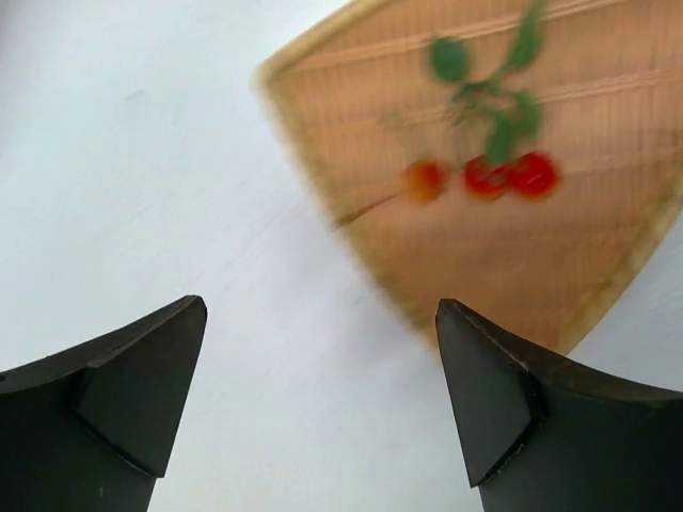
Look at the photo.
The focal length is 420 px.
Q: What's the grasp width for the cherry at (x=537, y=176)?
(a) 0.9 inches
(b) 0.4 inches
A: a
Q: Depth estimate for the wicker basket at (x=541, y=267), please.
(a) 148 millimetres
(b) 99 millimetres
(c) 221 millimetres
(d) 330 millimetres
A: c
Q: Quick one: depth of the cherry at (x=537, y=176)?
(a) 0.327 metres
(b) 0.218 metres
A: b
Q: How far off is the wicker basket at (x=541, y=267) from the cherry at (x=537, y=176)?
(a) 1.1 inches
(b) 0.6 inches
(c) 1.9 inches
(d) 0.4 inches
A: c
